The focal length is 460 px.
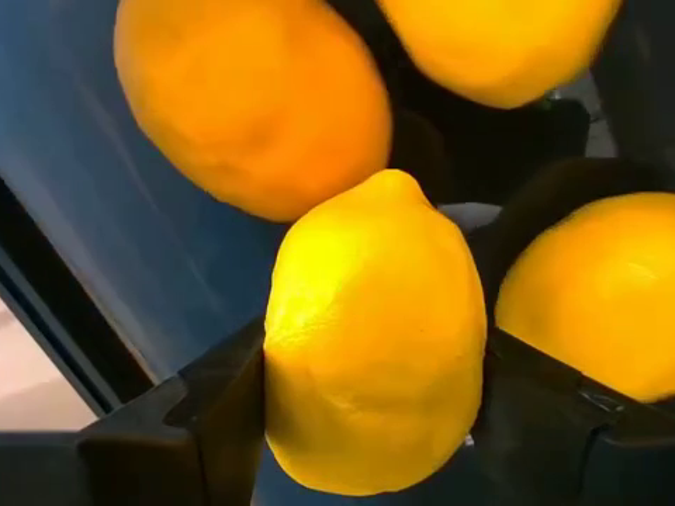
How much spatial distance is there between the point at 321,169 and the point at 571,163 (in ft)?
0.287

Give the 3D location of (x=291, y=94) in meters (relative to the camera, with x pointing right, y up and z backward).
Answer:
(-0.010, 0.033, -0.095)

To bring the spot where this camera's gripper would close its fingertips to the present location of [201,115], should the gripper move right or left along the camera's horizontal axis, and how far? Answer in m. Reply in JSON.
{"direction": "left", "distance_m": 0.035}

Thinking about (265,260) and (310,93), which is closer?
(310,93)

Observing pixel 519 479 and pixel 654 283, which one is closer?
pixel 519 479

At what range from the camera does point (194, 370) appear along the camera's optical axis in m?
0.076

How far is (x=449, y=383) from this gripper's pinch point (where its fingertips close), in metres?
0.029

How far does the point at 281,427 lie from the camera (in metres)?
0.089

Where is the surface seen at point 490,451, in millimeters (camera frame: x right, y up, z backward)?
(30, -39, -89)

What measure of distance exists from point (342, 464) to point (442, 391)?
0.079 feet

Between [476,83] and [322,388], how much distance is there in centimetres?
7.0

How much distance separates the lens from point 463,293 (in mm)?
86

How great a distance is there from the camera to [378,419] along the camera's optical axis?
0.083 meters

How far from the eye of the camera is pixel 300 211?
10.8 cm

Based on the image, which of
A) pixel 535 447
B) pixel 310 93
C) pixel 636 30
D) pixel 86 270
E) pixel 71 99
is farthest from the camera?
pixel 86 270

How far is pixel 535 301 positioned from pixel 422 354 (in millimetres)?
45

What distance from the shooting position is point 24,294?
184 millimetres

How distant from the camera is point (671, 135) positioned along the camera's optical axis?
5.47 inches

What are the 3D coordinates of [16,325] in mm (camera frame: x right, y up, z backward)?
(-158, -36, -216)

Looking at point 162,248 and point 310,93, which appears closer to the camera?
point 310,93

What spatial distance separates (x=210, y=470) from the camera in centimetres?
6.5

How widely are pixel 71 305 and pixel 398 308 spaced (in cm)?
16.5

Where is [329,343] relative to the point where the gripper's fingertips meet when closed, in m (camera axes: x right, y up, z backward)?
(-0.008, 0.004, 0.029)

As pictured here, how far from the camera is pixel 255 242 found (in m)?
0.162

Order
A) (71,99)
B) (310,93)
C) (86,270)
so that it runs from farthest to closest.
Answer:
(86,270) > (71,99) > (310,93)

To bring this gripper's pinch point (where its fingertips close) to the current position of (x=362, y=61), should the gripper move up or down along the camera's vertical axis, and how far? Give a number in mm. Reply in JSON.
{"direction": "up", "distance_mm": 63}

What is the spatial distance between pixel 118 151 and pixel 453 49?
121 millimetres
